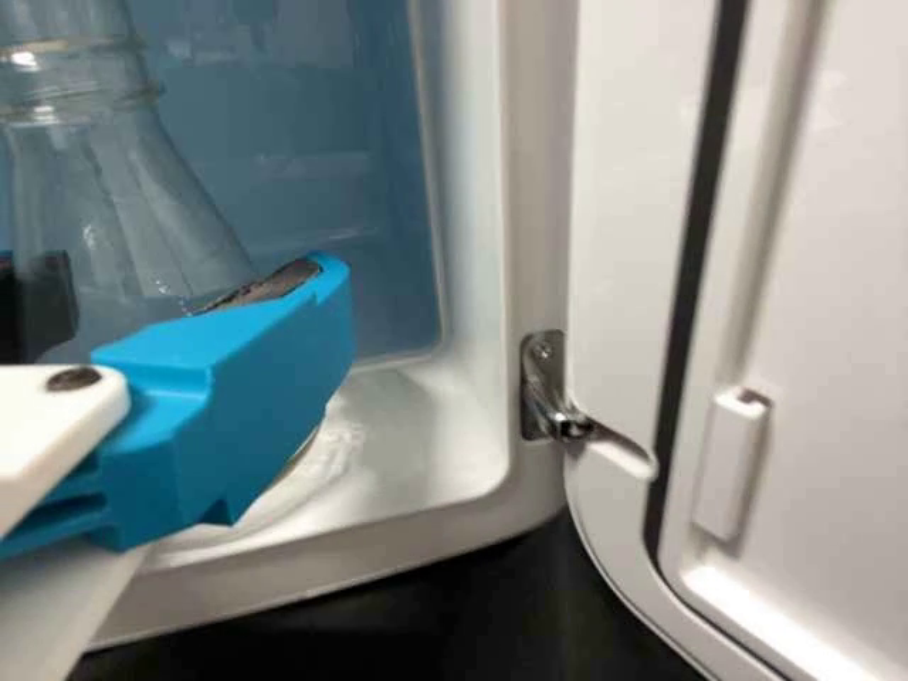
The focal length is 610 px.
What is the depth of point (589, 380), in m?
0.143
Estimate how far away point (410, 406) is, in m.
0.204
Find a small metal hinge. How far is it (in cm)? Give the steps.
Location: (549, 414)
Endpoints: (561, 332), (561, 440)
Span in pixels = 440 − 332 = 108 px
True span ≈ 2.6 cm
Distance from the camera = focal length × true span ÷ span in pixels = 610 × 2.6 ÷ 108 = 14.7 cm
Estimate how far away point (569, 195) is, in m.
0.135
